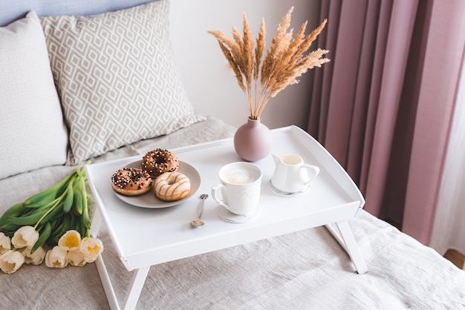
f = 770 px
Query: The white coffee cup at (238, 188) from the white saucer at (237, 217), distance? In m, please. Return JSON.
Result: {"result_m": 0.075}
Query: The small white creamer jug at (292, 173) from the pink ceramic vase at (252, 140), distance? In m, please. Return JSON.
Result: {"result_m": 0.167}
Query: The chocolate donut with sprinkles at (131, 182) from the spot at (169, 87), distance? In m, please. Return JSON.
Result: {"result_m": 0.579}
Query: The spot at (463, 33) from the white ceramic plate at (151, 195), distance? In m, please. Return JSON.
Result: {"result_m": 0.996}
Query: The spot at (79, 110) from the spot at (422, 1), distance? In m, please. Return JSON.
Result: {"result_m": 1.051}
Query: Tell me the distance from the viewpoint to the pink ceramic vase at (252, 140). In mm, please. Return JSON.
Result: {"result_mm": 1883}
